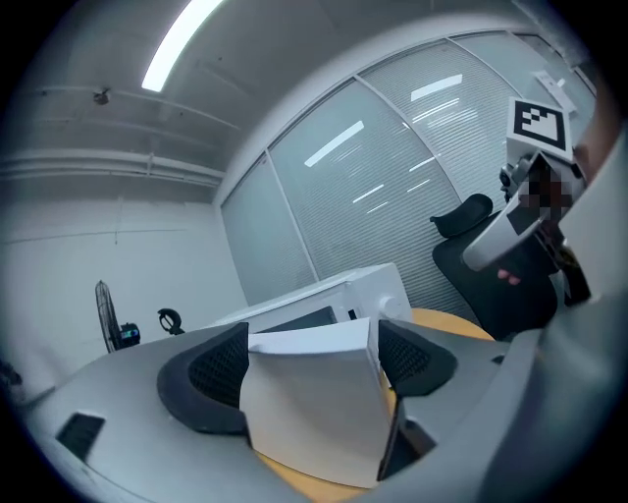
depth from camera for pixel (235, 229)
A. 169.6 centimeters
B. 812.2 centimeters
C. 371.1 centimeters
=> A
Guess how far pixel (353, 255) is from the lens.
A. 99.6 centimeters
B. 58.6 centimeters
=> A
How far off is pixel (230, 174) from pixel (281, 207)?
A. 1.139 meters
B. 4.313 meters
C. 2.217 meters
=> A
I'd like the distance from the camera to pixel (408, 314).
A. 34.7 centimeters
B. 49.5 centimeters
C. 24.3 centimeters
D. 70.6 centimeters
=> C
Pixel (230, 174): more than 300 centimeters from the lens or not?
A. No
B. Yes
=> A
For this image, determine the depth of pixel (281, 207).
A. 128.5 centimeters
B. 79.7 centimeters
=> A
